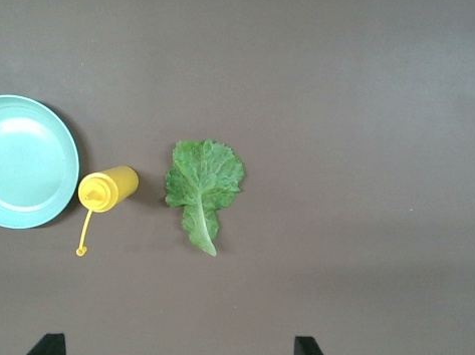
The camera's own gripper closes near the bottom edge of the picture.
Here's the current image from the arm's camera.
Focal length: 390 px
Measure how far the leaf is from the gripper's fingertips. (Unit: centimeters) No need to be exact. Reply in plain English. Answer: My estimate: 42 centimetres.
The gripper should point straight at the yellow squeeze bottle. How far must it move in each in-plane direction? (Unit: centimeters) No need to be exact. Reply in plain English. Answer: The offset is 11 centimetres to the left and 4 centimetres up.
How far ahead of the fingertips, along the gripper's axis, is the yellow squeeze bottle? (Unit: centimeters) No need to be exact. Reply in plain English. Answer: About 29 centimetres along the axis.
